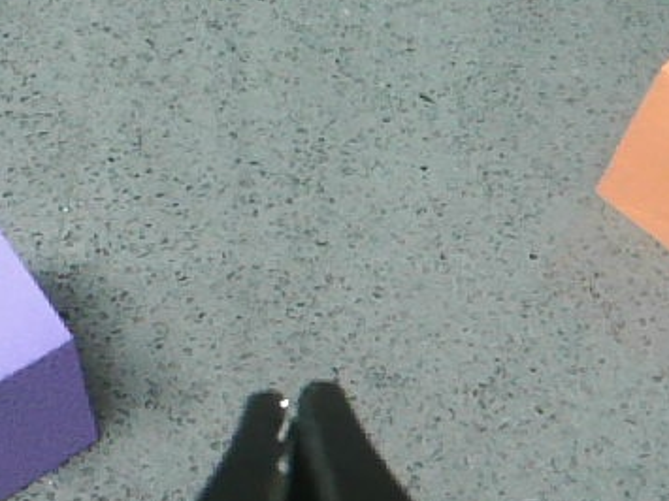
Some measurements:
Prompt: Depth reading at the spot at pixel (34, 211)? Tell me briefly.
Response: Depth: 11.7 inches.

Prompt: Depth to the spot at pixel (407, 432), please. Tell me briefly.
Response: Roughly 10.7 inches.

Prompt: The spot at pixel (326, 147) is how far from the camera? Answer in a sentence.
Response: Its depth is about 12.9 inches.

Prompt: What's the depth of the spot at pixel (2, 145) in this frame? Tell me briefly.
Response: Estimated at 12.2 inches.

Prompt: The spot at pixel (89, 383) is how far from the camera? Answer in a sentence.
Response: I'd estimate 10.6 inches.

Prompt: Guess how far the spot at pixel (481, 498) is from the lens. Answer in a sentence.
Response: It's about 10.4 inches away.

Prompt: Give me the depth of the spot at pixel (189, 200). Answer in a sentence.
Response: The spot at pixel (189, 200) sits about 12.1 inches away.

